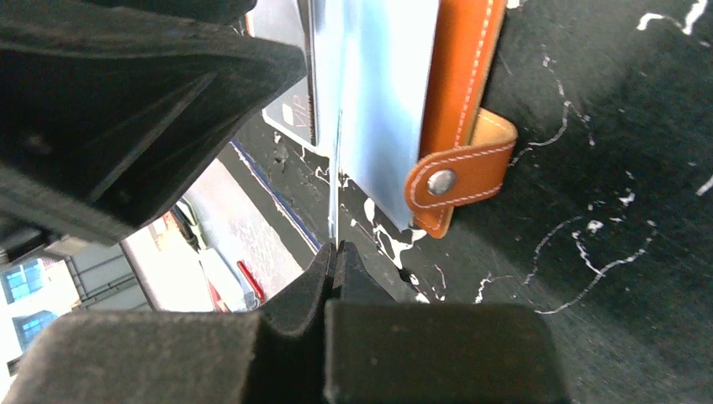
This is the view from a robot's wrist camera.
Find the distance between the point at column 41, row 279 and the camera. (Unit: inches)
81.3 inches
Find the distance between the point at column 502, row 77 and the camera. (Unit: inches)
4.6 inches
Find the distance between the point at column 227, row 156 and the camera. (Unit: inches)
14.8 inches
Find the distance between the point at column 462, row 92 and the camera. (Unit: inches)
4.9 inches
